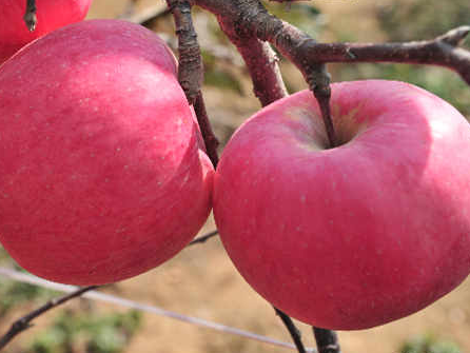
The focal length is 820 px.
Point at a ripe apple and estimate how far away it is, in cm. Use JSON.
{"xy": [354, 204], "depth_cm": 24.4}
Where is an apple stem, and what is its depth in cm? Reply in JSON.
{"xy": [324, 100], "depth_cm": 25.3}
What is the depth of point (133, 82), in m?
0.26
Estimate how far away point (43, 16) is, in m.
0.30
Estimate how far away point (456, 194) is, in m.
0.25
